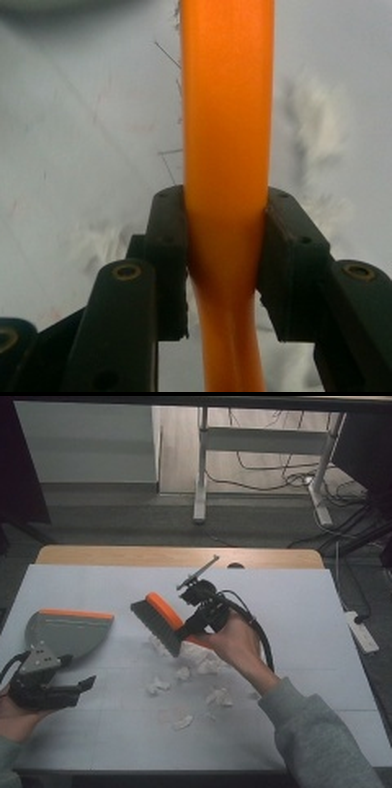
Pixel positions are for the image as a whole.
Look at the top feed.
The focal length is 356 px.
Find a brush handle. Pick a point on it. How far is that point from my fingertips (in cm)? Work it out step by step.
Where the fingertips would meet: at (216, 216), depth ≈ 11.2 cm
Brush handle: at (227, 98), depth ≈ 8.2 cm
Forward = object depth - fingertip depth = 8.2 - 11.2 = -3.0 cm
Right of the fingertips ≈ 0.0 cm
Down from the fingertips ≈ -2.9 cm
Total distance = √(forward² + right² + down²) = √((-3.0)² + 0.0² + (-2.9)²) = 4.2 cm
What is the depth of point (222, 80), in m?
0.08
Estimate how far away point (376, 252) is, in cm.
18.0
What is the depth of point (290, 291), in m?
0.08
